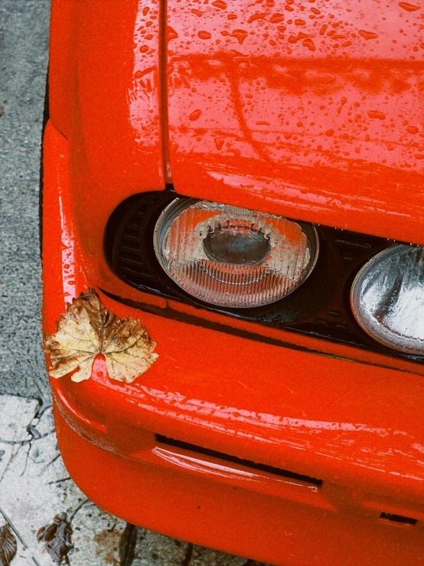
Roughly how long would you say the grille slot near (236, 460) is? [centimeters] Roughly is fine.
16 cm end to end.
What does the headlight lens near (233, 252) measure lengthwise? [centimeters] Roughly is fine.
I'd say 14 cm.
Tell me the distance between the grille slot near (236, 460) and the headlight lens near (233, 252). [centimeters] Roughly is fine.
Approximately 21 cm.
